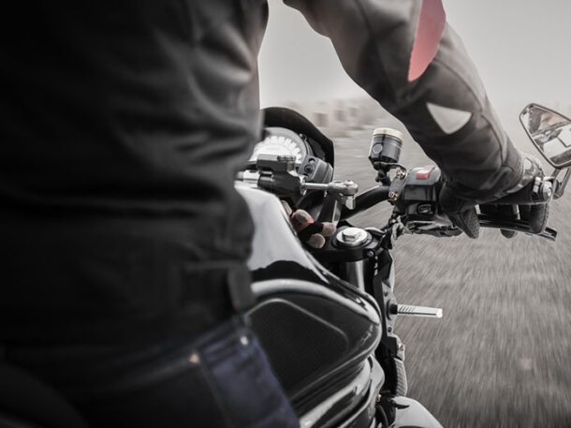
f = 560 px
which one is more distant the mirror glass or the fuel tank
Use a full sentence. Seen from the camera, of the mirror glass and the fuel tank the further one is the mirror glass.
Need depth of the gauge dial from the camera. Report lengths in mm. Use a full sentence. Relative to the camera, the gauge dial sits at a depth of 909 mm.
